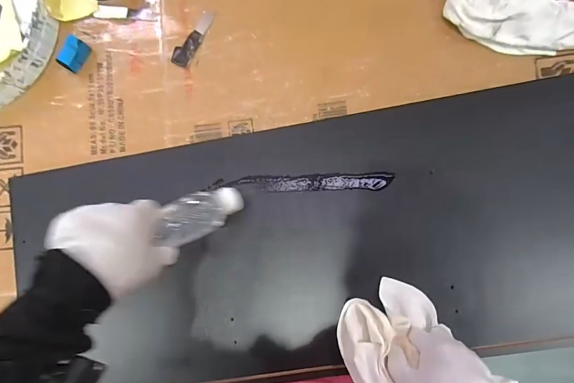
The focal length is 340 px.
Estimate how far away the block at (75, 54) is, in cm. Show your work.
Edge pixels: (82, 40), (64, 68)
Actual size across the view ≈ 5.1 cm
Size in pixels = √((82 - 64)² + (68 - 40)²) = 33 px
Distance from the camera = focal length × actual size / size in pixels = 340 × 5.1 / 33 = 52.5 cm
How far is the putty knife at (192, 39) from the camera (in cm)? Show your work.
Edge pixels: (210, 12), (176, 65)
Actual size across the view ≈ 9.6 cm
Size in pixels = √((210 - 176)² + (65 - 12)²) = 63 px
Distance from the camera = focal length × actual size / size in pixels = 340 × 9.6 / 63 = 51.8 cm
